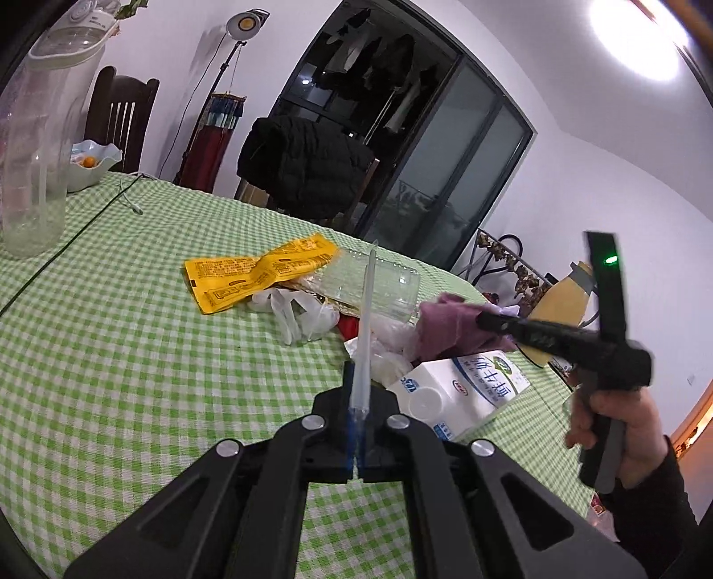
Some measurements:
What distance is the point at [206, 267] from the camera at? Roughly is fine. 28 cm
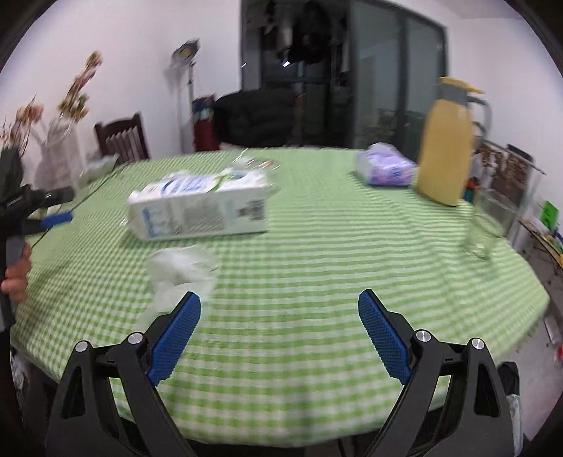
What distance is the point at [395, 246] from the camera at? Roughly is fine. 29 cm
